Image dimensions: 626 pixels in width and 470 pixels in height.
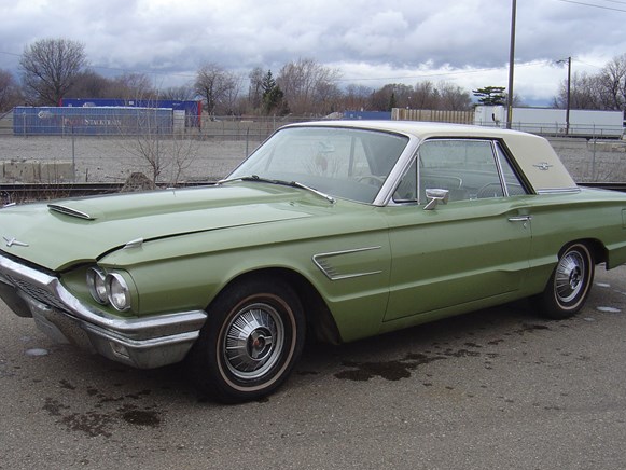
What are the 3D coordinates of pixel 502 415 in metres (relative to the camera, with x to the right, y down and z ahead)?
(1.04, 0.99, 3.67)

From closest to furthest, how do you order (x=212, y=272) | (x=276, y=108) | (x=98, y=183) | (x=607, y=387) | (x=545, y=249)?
1. (x=212, y=272)
2. (x=607, y=387)
3. (x=545, y=249)
4. (x=98, y=183)
5. (x=276, y=108)

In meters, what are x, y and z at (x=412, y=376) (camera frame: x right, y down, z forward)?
(0.62, 0.89, 4.18)

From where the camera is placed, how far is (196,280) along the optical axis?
3.28 m

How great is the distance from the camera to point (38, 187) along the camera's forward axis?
40.1ft

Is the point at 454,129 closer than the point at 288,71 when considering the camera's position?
Yes

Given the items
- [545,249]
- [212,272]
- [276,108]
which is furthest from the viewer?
[276,108]

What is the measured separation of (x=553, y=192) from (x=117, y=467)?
13.0 feet

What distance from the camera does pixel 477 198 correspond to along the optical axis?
483 cm

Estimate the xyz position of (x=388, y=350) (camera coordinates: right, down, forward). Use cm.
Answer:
(52, 80, 465)

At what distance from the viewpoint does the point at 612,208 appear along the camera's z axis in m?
5.65

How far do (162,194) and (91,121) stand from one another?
145 ft

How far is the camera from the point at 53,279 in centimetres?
333

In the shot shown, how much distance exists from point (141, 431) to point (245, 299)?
83 cm

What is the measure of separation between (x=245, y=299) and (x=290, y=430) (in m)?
0.71

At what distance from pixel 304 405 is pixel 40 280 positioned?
1.53m

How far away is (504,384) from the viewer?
4.11 metres

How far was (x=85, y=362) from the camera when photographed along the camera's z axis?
164 inches

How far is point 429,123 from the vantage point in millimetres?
5035

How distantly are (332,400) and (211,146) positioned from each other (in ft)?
113

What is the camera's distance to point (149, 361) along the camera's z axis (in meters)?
3.22

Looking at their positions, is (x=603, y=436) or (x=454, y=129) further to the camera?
(x=454, y=129)

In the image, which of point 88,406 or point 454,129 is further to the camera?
point 454,129
